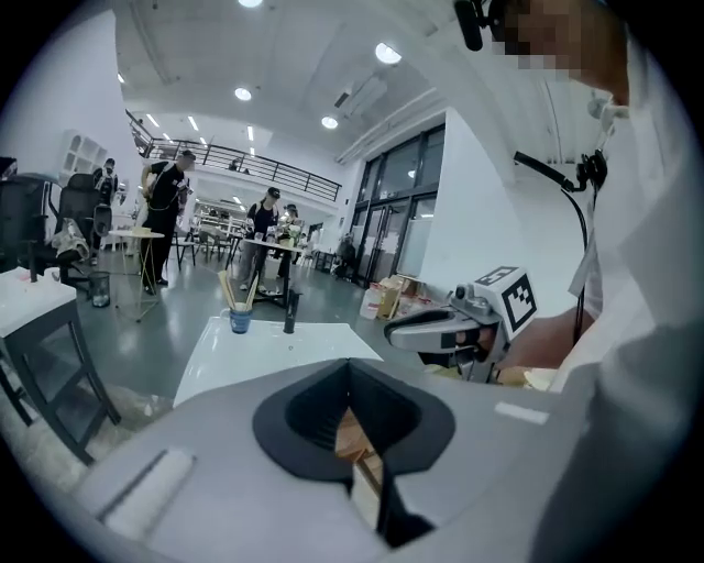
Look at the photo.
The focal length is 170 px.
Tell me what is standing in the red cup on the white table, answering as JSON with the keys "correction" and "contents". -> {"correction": "The cup is blue, not red", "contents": "light-coloured sticks"}
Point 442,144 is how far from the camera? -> 2.94 meters.
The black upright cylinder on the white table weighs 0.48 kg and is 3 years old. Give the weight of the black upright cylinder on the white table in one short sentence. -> The black cylinder weighs 0.48 kg.
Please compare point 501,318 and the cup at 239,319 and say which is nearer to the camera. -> Point 501,318.
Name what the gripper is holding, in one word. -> Nothing
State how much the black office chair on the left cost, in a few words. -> Can't tell from the photo.
